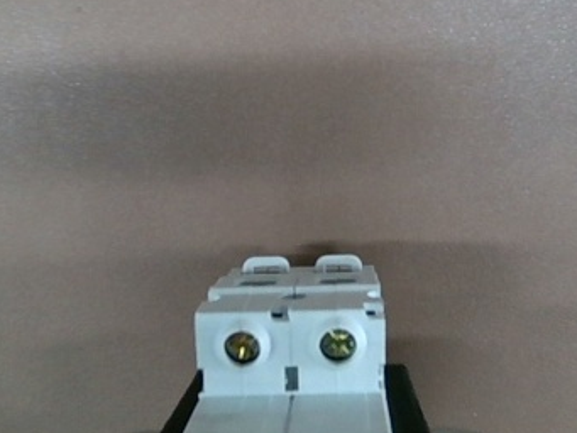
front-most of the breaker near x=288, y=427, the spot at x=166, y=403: The breaker near x=288, y=427
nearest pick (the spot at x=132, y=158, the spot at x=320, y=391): The spot at x=320, y=391
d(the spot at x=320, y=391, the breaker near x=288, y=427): 0.013 m
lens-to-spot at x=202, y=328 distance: 0.133 m
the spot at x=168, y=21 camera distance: 0.171 m
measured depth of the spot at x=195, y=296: 0.188 m
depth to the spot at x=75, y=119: 0.181 m
